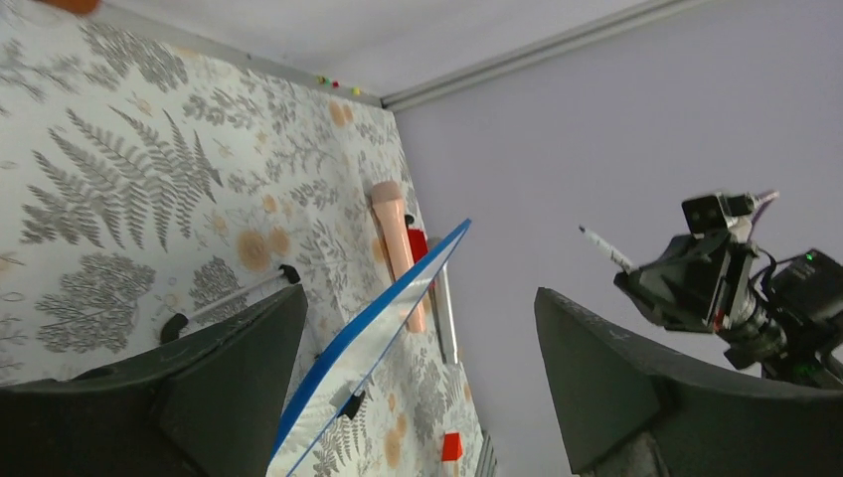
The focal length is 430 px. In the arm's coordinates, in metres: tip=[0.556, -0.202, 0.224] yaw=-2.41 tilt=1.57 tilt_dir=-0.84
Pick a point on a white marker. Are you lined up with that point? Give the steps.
White marker: pixel (618, 258)
Where the gripper would land if it went straight down: (40, 387)
Error right in the image: about 0.229 m
Error up in the image: about 0.152 m
Image right, in the arm's axes = (cos(yaw), sin(yaw)) = (cos(-2.41), sin(-2.41)) = (-0.744, -0.668)
Image up, in the arm's axes = (-sin(yaw), cos(yaw)) = (0.668, -0.744)
Move = error right * image right + error up * image up = 0.229 * (-0.744, -0.668) + 0.152 * (0.668, -0.744) = (-0.069, -0.266) m
Goal = tip + move = (0.556, -0.202) + (-0.069, -0.266) = (0.487, -0.468) m
Distance to move = sqrt((-0.069)^2 + (-0.266)^2) = 0.275 m
Lined up (within 0.02 m)? 0.275 >= 0.02, so no
